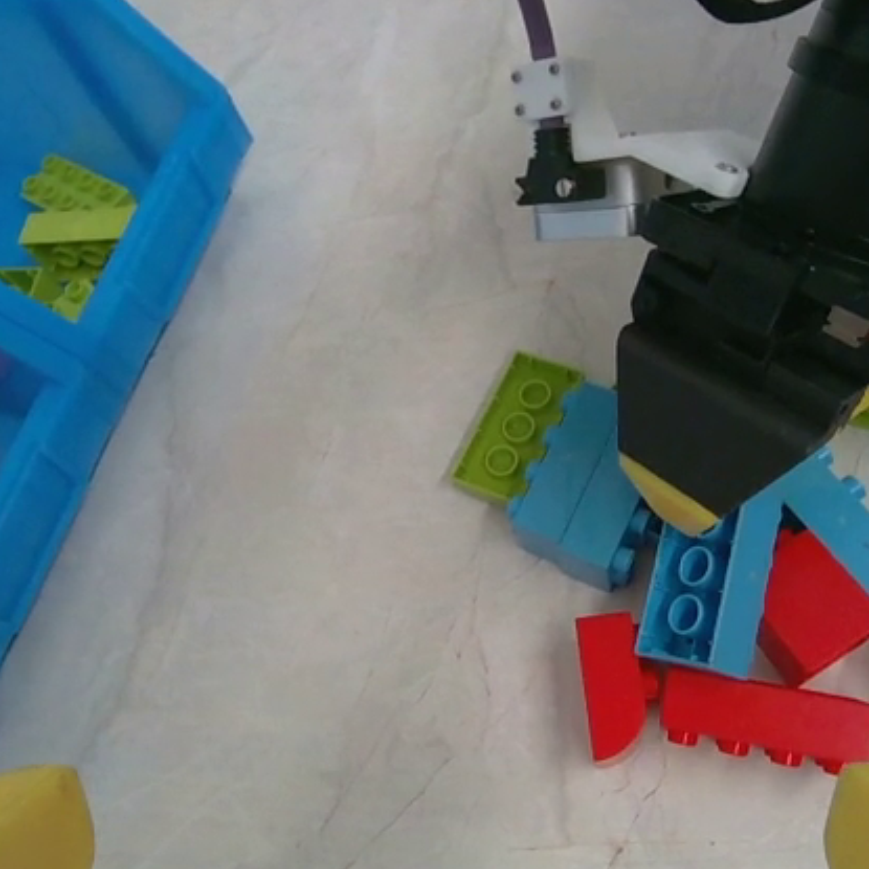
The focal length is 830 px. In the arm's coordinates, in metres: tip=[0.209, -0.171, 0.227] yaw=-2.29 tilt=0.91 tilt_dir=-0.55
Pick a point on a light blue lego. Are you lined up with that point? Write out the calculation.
Light blue lego: pixel (706, 589)
Where the gripper would land if lowered vertically: (590, 854)
Gap right in the image ≈ 0.046 m
Gap up in the image ≈ 0.077 m
Image right, in the arm's axes = (cos(yaw), sin(yaw)) = (cos(-2.29), sin(-2.29)) = (-0.659, -0.752)
Image up, in the arm's axes = (-sin(yaw), cos(yaw)) = (0.752, -0.659)
Move = gap right × image right + gap up × image up = 0.046 × (-0.659, -0.752) + 0.077 × (0.752, -0.659) = (0.028, -0.085) m
New position = tip + move = (0.209, -0.171) + (0.028, -0.085) = (0.237, -0.256) m
Length of the move = √(0.028² + (-0.085)²) = 0.089 m
Lined up (within 0.02 m)? 0.089 ≥ 0.02, so no
